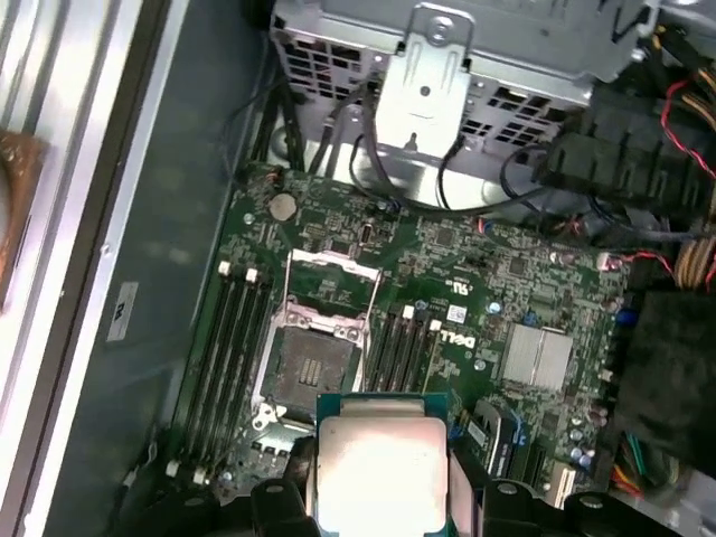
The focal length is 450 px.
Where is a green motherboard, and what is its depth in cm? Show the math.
Location: (341, 291)
Edge pixels: (199, 316), (592, 402)
Span in the image = √((592 - 199)² + (402 - 316)²) = 402 px
Real span ≈ 30.1 cm
Distance = focal length × real span / span in the image = 450 × 30.1 / 402 = 33.7 cm
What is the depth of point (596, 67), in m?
0.229
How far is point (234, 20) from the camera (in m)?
0.255
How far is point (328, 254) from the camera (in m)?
0.280
